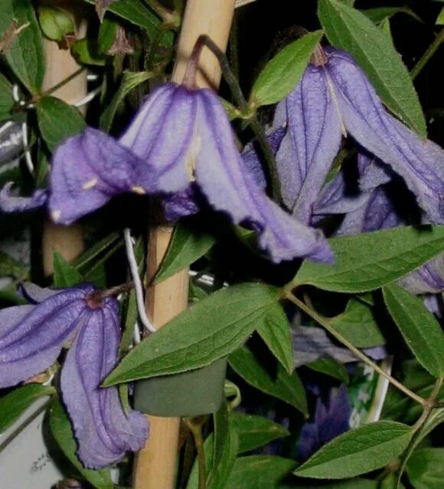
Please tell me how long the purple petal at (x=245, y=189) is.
4.3 cm.

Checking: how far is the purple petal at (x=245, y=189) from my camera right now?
28.1 cm.

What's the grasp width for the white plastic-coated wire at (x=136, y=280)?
0.2 cm.

